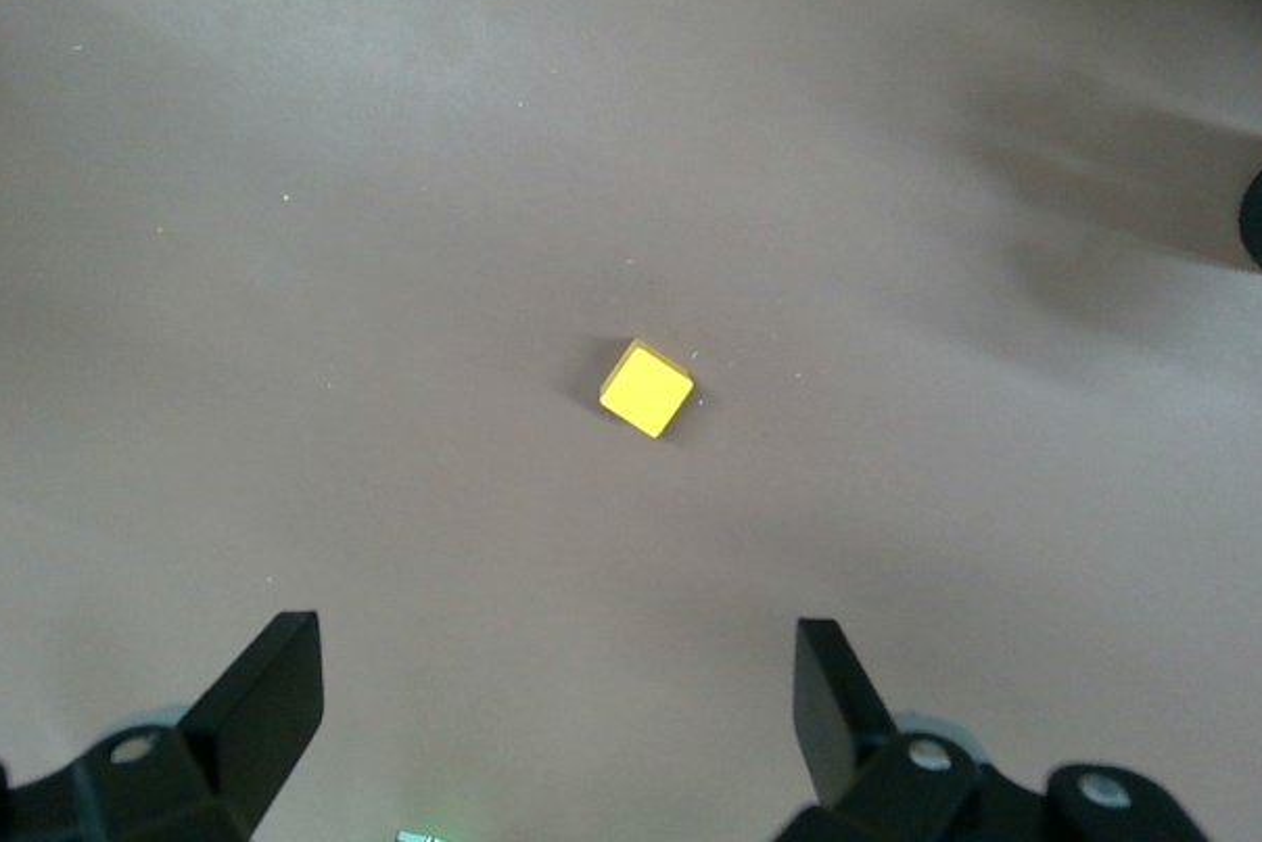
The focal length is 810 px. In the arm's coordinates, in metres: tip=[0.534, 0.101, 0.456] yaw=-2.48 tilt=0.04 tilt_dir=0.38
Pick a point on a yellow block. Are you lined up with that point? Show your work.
Yellow block: pixel (648, 387)
Spot straight below the gripper: (619, 362)
Gap right in the image ~ 0.021 m
Gap up in the image ~ -0.017 m
Image right, in the arm's axes = (cos(yaw), sin(yaw)) = (cos(-2.48), sin(-2.48)) = (-0.789, -0.614)
Image up, in the arm's axes = (-sin(yaw), cos(yaw)) = (0.614, -0.789)
Move = gap right * image right + gap up * image up = 0.021 * (-0.789, -0.614) + (-0.017) * (0.614, -0.789) = (-0.027, 0.001) m
Target = tip + move = (0.534, 0.101) + (-0.027, 0.001) = (0.507, 0.102) m
Length of the move = sqrt((-0.027)**2 + 0.001**2) = 0.027 m
Lined up (within 0.02 m)? 0.027 >= 0.02, so no
